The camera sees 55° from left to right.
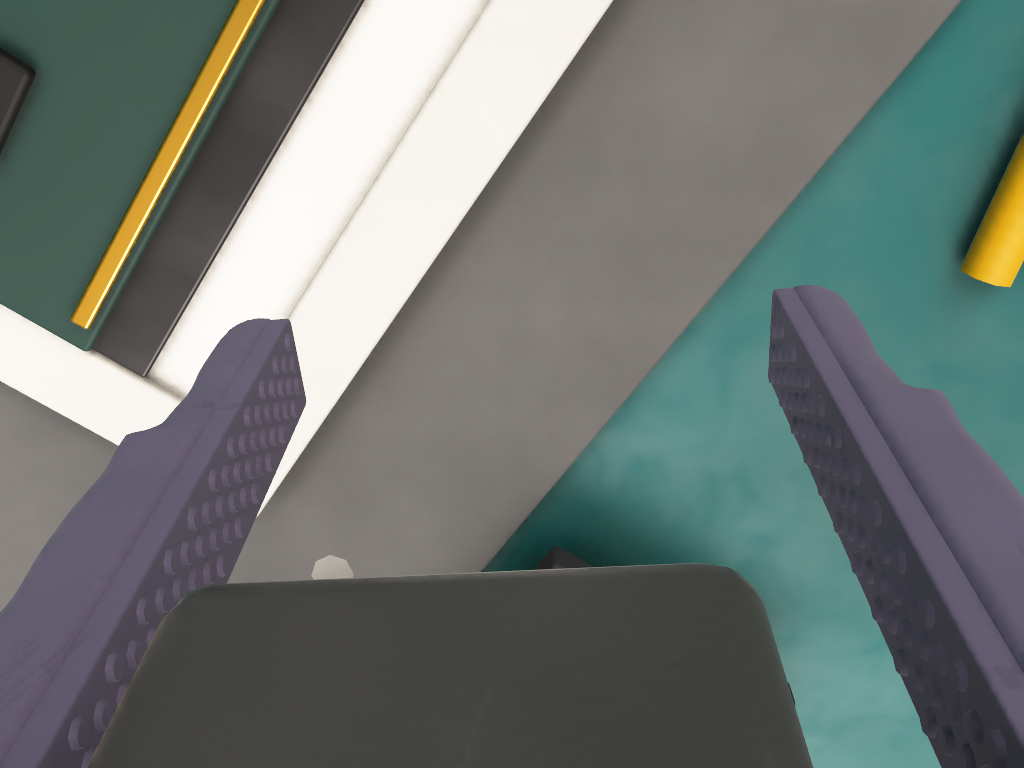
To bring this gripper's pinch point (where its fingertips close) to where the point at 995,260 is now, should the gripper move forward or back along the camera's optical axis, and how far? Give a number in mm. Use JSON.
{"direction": "forward", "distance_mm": 159}

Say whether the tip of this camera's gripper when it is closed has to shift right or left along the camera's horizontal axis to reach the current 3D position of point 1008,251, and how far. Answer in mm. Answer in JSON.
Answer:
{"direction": "right", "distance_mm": 162}

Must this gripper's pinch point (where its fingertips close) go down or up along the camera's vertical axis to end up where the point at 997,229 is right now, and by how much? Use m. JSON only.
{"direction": "up", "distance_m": 0.045}

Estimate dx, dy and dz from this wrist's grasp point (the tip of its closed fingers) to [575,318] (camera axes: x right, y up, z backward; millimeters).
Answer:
(19, 17, -179)

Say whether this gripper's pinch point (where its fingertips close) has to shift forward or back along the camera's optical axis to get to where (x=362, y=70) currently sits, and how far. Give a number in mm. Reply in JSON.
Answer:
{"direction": "forward", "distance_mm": 130}

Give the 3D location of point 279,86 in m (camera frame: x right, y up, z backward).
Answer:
(-0.071, 0.091, -0.298)

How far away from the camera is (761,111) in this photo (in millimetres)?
314

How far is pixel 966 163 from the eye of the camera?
33.0 centimetres

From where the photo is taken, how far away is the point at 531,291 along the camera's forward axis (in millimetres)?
343

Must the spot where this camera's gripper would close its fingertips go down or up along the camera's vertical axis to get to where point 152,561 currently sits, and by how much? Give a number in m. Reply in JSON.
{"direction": "down", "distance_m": 0.026}

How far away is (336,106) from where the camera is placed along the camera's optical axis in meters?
0.304

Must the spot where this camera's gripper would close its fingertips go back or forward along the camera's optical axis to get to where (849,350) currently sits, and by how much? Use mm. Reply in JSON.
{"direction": "back", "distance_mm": 30}

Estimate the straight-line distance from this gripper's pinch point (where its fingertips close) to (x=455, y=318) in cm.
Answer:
18.2

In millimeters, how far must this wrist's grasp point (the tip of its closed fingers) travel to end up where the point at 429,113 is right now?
154

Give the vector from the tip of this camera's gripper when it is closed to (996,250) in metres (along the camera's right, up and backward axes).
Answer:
(0.159, 0.038, -0.158)

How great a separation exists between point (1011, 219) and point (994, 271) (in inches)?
0.71

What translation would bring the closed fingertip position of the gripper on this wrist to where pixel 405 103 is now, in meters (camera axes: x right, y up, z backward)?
(-0.036, 0.081, -0.134)

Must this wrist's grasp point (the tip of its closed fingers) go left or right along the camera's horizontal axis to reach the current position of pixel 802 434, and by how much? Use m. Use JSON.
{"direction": "right", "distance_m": 0.040}
